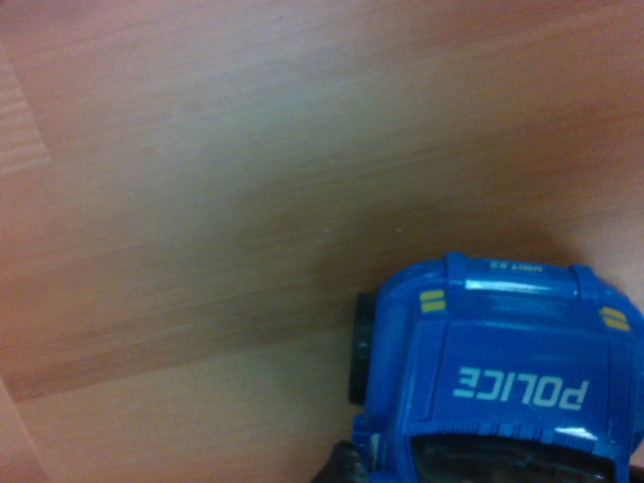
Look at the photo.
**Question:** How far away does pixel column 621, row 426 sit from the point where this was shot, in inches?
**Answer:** 4.3 inches.

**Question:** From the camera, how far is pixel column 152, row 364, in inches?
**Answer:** 6.3 inches.

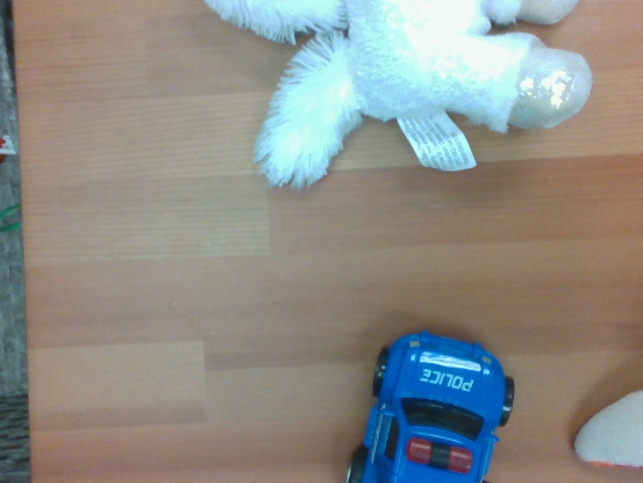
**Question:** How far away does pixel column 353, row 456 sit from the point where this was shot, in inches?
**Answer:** 16.4 inches.

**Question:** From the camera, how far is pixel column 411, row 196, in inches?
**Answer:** 17.2 inches.

